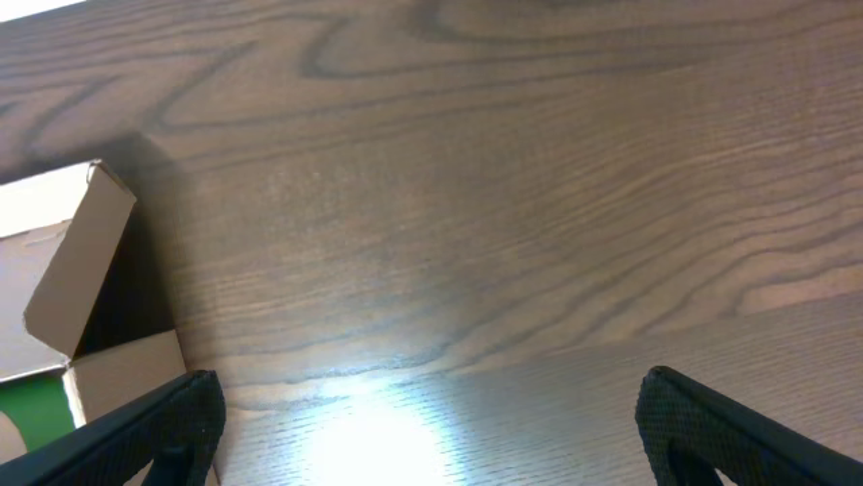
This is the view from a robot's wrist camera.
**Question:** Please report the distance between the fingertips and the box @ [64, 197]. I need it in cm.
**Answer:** 34.1 cm.

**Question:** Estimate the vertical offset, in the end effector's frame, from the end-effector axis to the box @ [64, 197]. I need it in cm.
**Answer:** 2.9 cm down.

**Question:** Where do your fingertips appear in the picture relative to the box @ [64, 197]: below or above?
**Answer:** Below.

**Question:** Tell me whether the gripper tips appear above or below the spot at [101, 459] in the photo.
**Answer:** Above.

